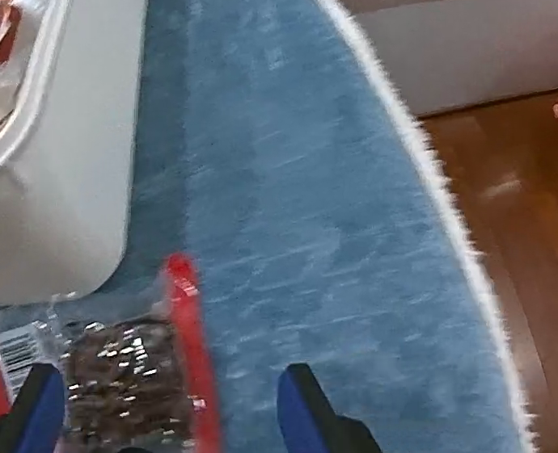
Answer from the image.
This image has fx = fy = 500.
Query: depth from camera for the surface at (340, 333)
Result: About 154 millimetres from the camera.
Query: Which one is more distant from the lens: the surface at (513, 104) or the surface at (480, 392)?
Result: The surface at (513, 104) is more distant.
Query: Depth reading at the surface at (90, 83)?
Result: Estimated at 149 millimetres.
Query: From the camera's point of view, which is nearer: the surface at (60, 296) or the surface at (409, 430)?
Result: That's the surface at (409, 430).
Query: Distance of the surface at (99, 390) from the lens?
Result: Depth: 139 millimetres.
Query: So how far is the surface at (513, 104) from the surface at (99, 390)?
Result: I get 1148 millimetres.
